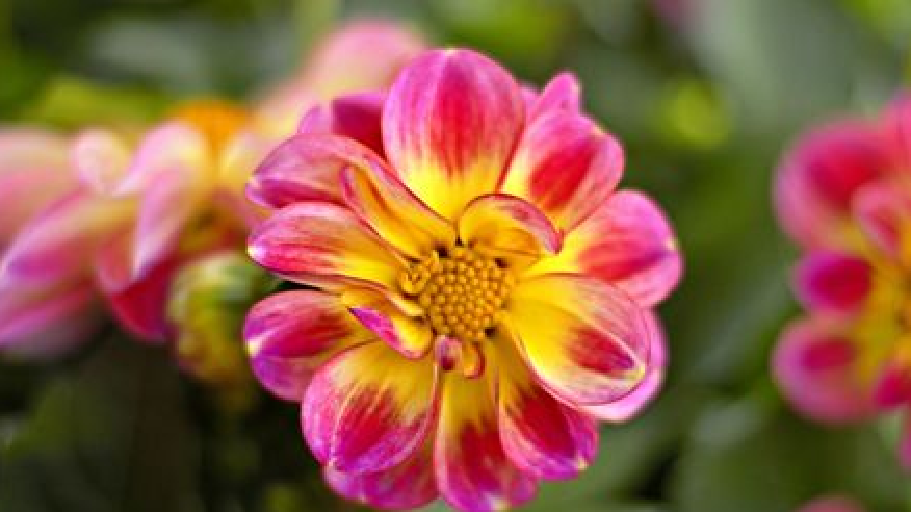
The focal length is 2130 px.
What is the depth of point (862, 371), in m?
0.448
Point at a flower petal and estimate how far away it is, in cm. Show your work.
Pixel: (350, 188)
Edge pixels: (269, 155), (454, 234)
Apparent size = √((454 - 269)² + (234 - 155)²) = 201 px
Physical size ≈ 3.2 cm
Distance from the camera = focal length · physical size / apparent size = 2130 · 3.2 / 201 = 33.9 cm
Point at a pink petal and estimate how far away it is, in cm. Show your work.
Pixel: (452, 128)
Edge pixels: (439, 213), (462, 50)
Apparent size = √((462 - 439)² + (213 - 50)²) = 165 px
Physical size ≈ 2.6 cm
Distance from the camera = focal length · physical size / apparent size = 2130 · 2.6 / 165 = 33.6 cm
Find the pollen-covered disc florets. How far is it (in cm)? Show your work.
Pixel: (460, 292)
Edge pixels: (404, 275), (502, 304)
Apparent size = √((502 - 404)² + (304 - 275)²) = 102 px
Physical size ≈ 1.7 cm
Distance from the camera = focal length · physical size / apparent size = 2130 · 1.7 / 102 = 35.5 cm
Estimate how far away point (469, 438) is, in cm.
34.5
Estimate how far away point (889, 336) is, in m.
0.442
